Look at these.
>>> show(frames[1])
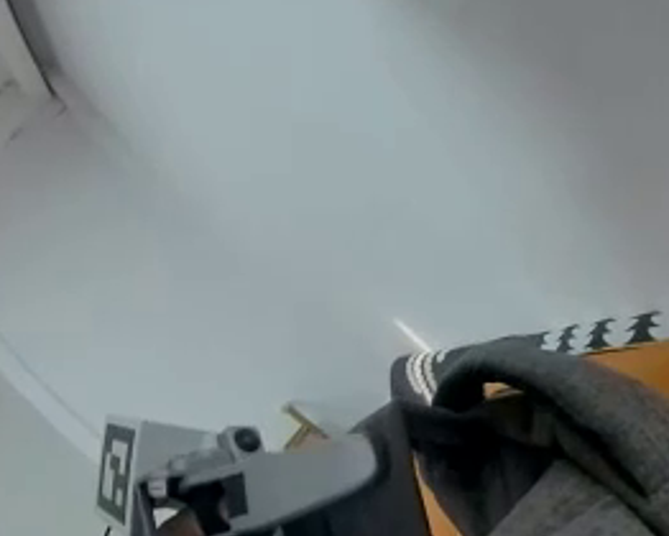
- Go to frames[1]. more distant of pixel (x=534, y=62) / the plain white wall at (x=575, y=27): Pixel (x=534, y=62)
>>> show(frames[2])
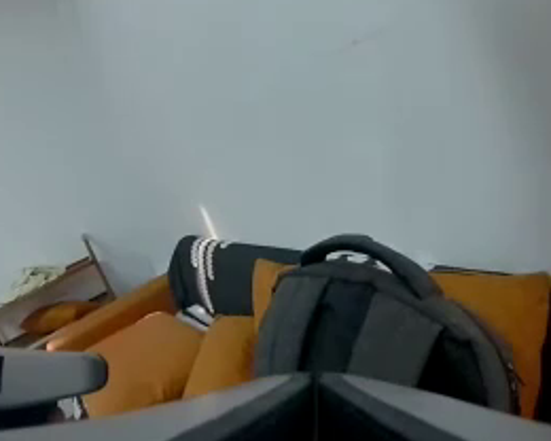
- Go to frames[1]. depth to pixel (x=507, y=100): 341 millimetres
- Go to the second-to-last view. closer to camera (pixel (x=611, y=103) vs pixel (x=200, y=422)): Pixel (x=611, y=103)
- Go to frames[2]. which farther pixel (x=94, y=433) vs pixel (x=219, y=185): Pixel (x=219, y=185)
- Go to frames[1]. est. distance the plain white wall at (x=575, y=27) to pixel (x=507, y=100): 99 millimetres
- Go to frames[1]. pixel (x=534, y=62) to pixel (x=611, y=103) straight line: 74 millimetres
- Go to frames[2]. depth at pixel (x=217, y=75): 697 millimetres
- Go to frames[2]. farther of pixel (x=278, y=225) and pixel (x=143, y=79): Pixel (x=143, y=79)
